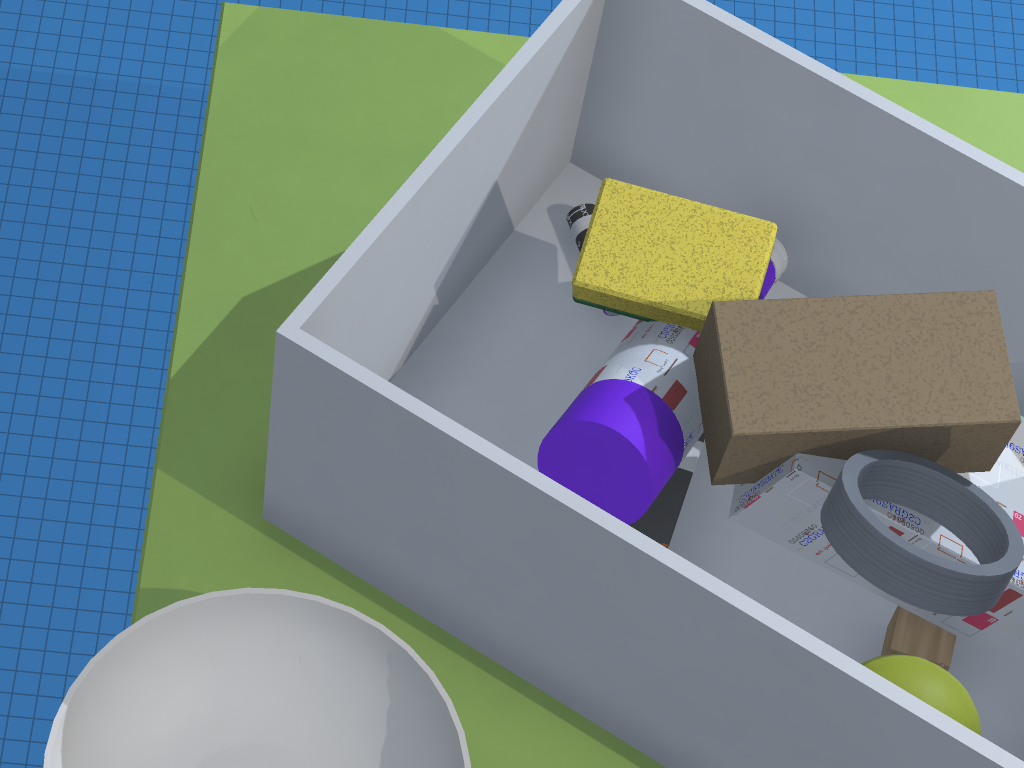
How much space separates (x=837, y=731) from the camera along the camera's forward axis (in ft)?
3.831

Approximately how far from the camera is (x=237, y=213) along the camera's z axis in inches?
56.57

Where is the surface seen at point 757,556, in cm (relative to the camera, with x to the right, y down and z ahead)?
(12.8, 9.0, 135.2)

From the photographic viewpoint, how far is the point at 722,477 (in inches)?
48.92

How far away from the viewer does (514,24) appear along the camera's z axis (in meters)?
2.384

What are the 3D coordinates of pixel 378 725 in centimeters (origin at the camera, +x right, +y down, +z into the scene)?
(-6.5, 16.5, 125.8)

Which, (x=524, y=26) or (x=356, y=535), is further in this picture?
(x=524, y=26)

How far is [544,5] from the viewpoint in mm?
2401

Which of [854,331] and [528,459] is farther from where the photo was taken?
[528,459]

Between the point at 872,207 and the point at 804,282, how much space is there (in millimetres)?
88

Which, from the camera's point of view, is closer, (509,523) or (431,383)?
(509,523)

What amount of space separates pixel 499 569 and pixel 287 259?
272 millimetres

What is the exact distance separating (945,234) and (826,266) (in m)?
0.090

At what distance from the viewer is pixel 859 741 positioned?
1163 millimetres

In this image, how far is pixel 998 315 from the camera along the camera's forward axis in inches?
48.84

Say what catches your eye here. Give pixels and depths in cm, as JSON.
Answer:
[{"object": "sponge", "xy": [668, 256], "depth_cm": 128.4}, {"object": "box", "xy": [854, 381], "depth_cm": 121.7}]

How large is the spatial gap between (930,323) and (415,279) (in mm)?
265

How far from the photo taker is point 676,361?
127.2 centimetres
